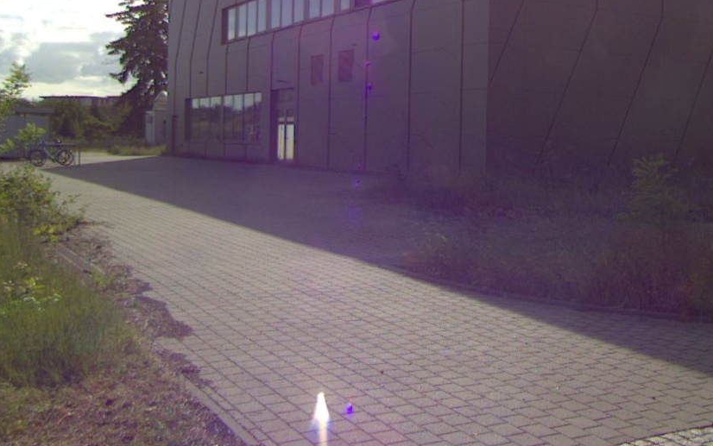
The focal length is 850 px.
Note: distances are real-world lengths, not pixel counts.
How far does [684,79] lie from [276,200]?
16387 millimetres

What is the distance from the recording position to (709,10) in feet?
87.6

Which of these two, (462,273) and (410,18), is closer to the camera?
(462,273)

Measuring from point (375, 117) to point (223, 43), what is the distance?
14.9 metres

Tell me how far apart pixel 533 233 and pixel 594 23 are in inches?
671

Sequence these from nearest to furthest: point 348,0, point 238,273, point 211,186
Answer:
point 238,273
point 211,186
point 348,0

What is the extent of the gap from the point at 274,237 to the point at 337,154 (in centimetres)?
1876

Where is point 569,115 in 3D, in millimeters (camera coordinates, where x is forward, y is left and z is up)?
(24180, -6121, 2966)

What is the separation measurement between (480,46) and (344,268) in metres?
15.2

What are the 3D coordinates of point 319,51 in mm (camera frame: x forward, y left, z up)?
(31103, 1369, 6112)

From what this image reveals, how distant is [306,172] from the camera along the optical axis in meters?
22.5

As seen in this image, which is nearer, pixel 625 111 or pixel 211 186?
pixel 211 186

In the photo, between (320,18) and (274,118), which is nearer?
(320,18)

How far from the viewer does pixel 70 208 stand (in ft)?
43.5

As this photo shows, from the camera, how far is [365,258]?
31.0 ft

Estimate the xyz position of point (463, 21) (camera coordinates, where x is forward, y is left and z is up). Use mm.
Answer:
(23502, -3035, 5453)

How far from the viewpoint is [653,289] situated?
7.97 metres

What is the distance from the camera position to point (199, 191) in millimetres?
17192

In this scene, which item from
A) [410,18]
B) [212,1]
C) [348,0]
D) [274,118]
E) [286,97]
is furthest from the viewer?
[212,1]

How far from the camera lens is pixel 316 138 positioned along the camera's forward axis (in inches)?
1234

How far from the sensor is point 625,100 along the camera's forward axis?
995 inches

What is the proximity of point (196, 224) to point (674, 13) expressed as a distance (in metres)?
19.5

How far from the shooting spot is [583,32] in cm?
2414
